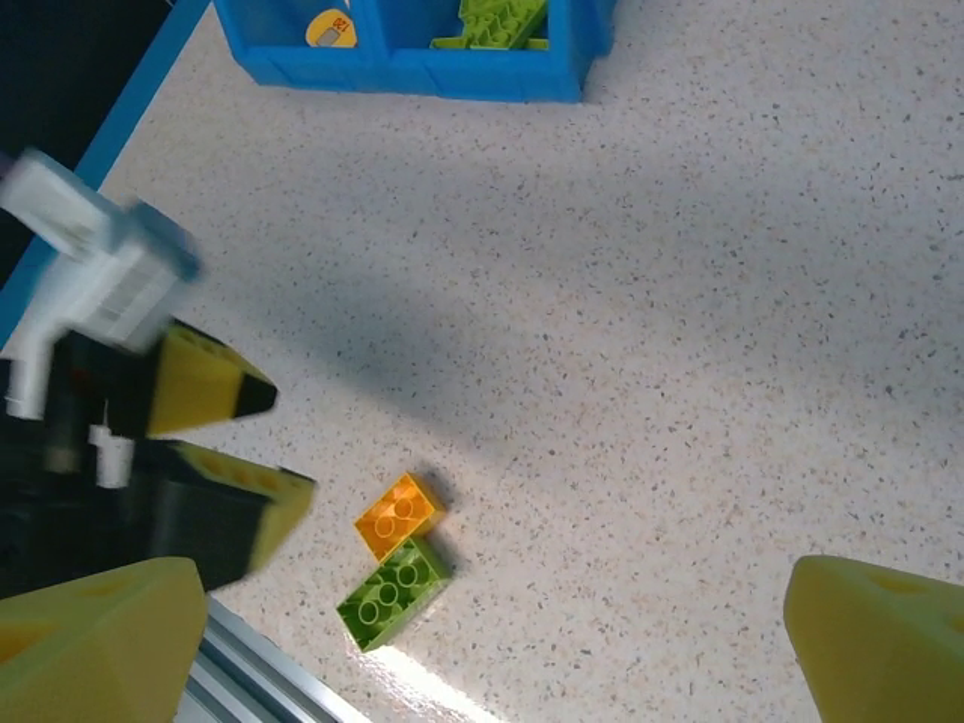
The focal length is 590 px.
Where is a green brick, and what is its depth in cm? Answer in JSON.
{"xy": [407, 580], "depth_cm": 34.6}
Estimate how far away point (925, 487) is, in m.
0.285
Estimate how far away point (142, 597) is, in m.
0.078
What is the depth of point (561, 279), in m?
0.389
